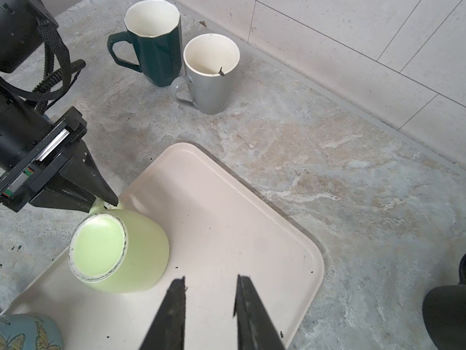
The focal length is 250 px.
Sorting the image centre and the mug by x descending, which comes first, the object or the centre? Answer: the centre
To find the mug in a copy of this photo flipped top-to-bottom, should you look on the right or left? Answer: left
